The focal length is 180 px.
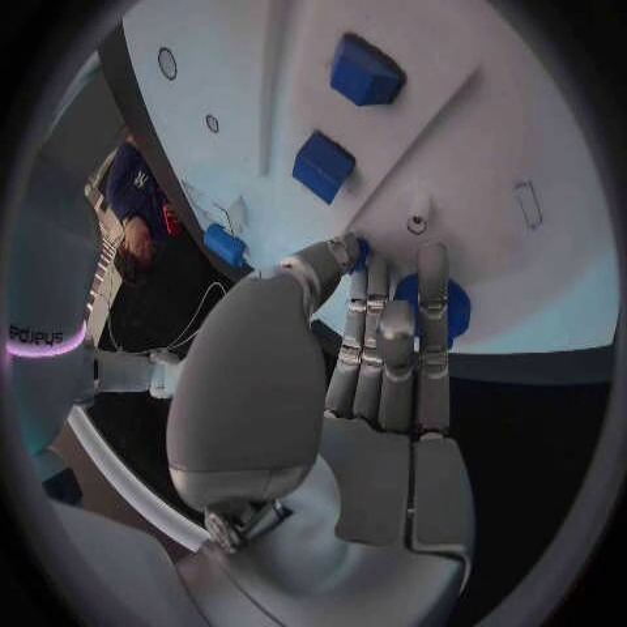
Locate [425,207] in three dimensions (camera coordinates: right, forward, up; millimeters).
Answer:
(50, 66, 39)

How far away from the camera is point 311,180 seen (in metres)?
0.067

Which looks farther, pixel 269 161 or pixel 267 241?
pixel 267 241

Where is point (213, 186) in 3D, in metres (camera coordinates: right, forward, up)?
(-0.100, 0.141, 0.101)

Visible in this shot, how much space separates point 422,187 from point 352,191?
3.5 centimetres

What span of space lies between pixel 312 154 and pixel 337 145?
14 mm

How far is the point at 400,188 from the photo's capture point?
0.237ft

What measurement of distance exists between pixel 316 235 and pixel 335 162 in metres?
0.074

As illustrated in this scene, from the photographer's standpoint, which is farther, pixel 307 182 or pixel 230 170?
pixel 230 170

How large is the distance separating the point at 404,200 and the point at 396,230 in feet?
0.061

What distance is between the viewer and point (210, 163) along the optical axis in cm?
11.5

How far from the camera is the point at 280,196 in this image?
4.77 inches

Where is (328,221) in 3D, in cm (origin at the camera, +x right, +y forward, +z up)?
(0.9, 11.4, 5.0)

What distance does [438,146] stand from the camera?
48 mm

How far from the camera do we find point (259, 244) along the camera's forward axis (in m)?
0.214

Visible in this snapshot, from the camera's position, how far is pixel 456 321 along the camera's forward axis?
0.323 ft

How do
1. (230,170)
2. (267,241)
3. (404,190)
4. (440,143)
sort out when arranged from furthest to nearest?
1. (267,241)
2. (230,170)
3. (404,190)
4. (440,143)

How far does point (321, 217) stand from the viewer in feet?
0.375

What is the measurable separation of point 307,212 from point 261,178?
0.041 m

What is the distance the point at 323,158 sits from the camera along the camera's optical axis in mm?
62

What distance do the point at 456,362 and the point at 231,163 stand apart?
0.285 m

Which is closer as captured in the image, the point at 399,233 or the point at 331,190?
the point at 331,190

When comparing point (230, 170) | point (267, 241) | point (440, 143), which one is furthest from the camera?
point (267, 241)
